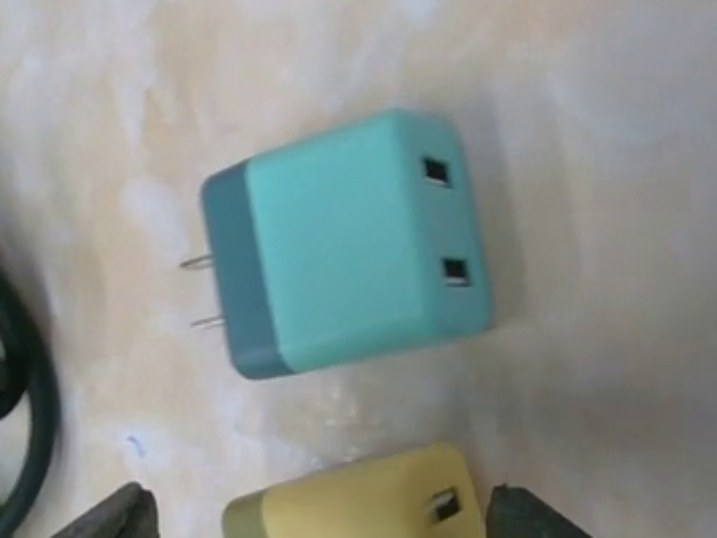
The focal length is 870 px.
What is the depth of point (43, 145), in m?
0.230
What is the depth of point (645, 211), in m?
0.147
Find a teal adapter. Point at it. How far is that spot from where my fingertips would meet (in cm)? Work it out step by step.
Where the fingertips would meet: at (329, 499), depth ≈ 14.9 cm
Teal adapter: at (342, 231), depth ≈ 15.0 cm
Ahead = object depth - fingertip depth = 15.0 - 14.9 = 0.1 cm
Right of the fingertips ≈ 0.2 cm
Down from the fingertips ≈ -4.6 cm
Distance = √(ahead² + right² + down²) = √(0.1² + 0.2² + (-4.6)²) = 4.6 cm
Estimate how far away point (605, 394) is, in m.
0.154
